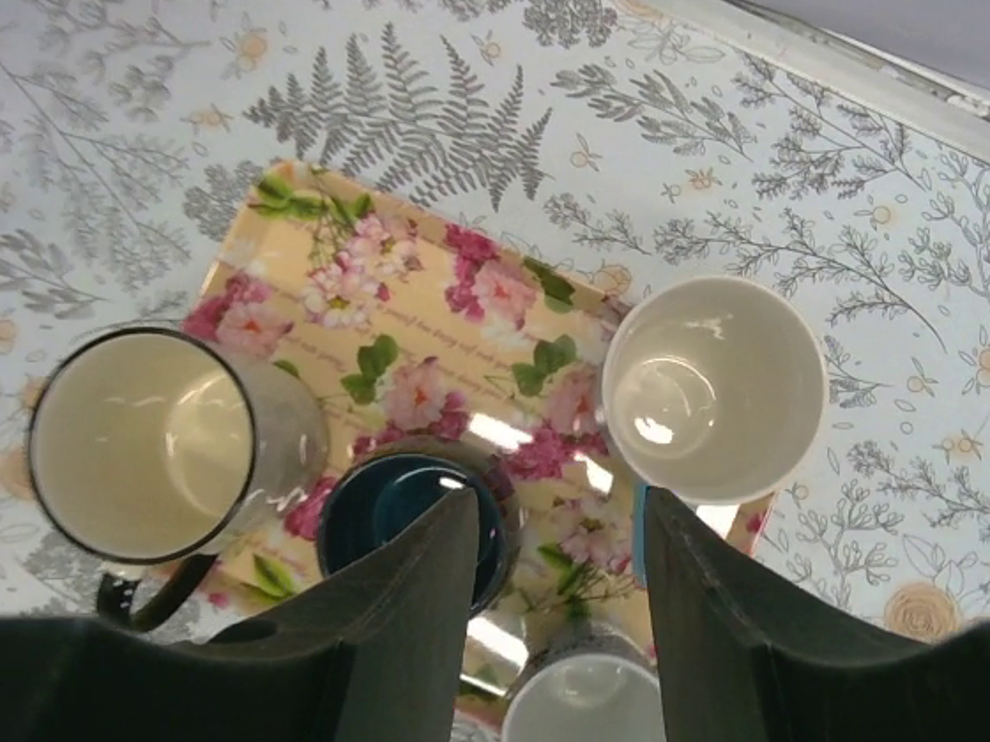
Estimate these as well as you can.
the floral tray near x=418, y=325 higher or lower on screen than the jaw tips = higher
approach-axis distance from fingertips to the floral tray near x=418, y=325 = 17.5 cm
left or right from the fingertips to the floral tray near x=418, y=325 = left
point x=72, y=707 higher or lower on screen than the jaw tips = lower
